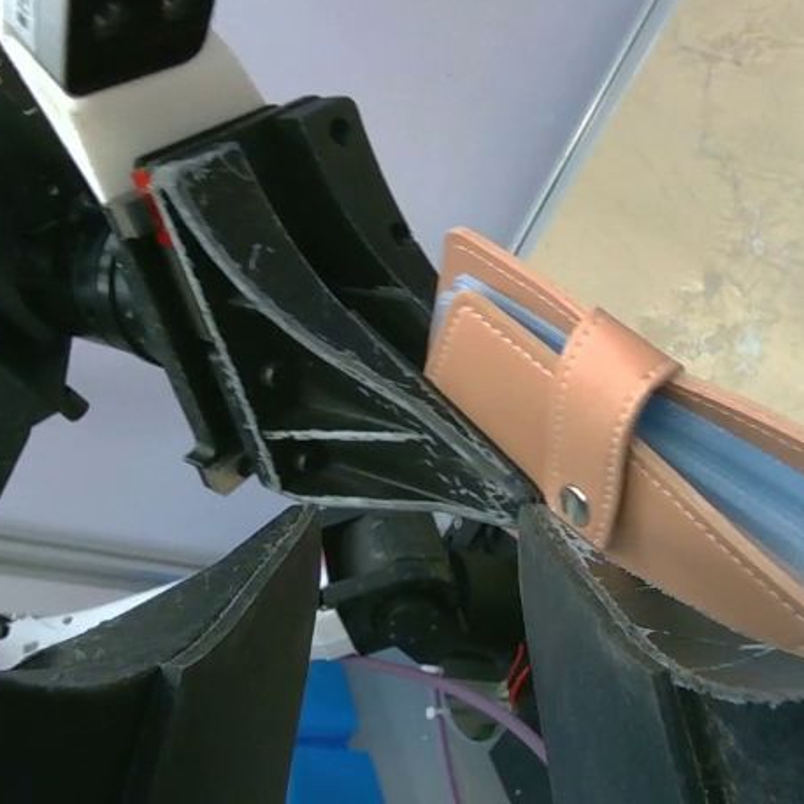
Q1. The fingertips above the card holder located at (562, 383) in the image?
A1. No.

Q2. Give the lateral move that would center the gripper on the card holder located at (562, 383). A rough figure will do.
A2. Right: 3 centimeters.

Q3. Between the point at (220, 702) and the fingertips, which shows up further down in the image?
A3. The point at (220, 702).

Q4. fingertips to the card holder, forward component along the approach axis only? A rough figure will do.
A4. 3 centimeters.

